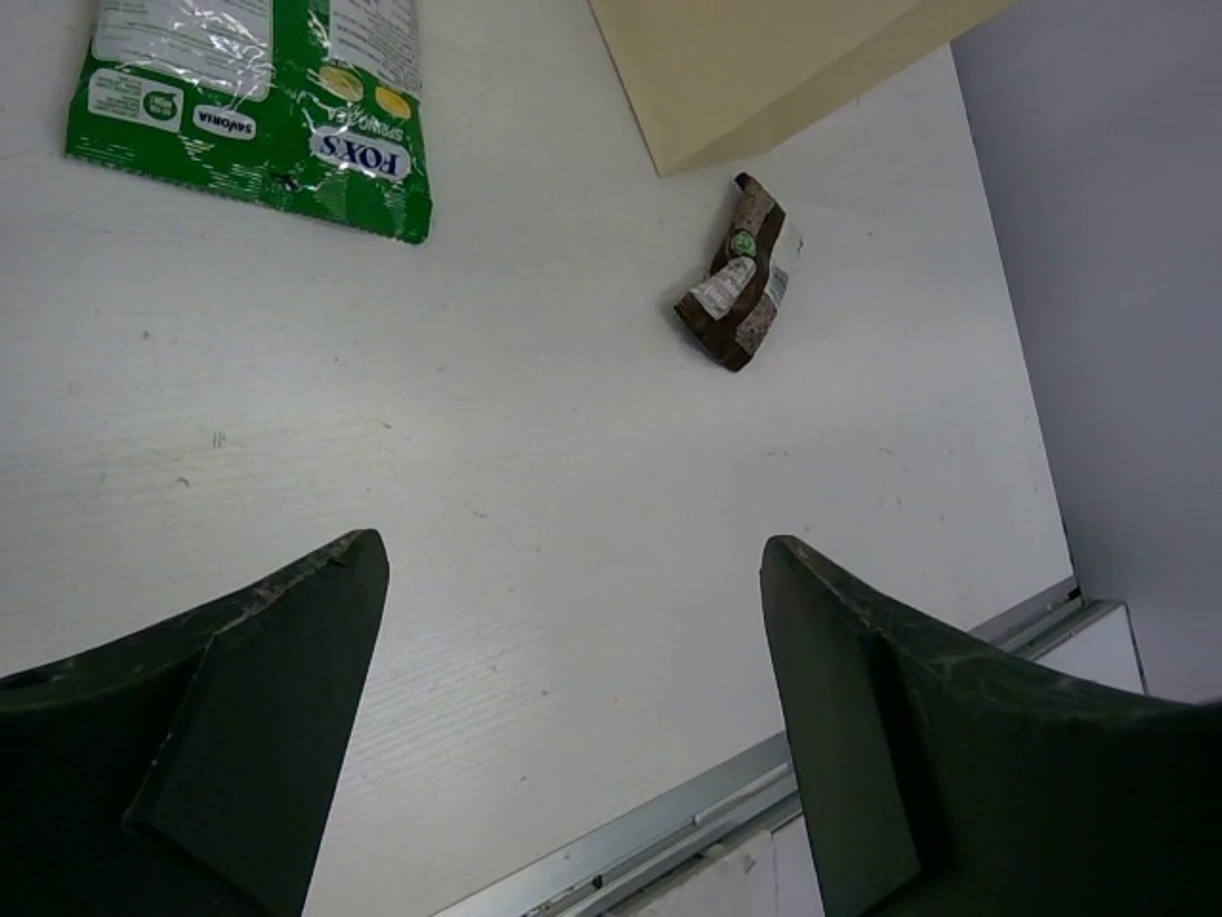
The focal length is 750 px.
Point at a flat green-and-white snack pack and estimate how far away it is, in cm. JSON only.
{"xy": [251, 86], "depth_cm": 28.4}
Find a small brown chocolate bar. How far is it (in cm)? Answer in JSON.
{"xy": [743, 295], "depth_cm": 41.7}
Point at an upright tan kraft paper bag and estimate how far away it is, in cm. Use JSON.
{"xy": [764, 65], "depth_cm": 35.2}
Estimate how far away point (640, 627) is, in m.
0.38
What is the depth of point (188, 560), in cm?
27.0
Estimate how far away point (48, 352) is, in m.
0.26
